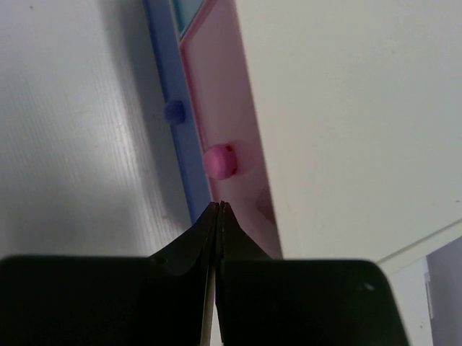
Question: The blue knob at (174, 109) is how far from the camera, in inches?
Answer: 8.4

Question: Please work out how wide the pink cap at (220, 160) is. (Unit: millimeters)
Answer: 17

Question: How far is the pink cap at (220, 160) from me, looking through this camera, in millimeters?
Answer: 140

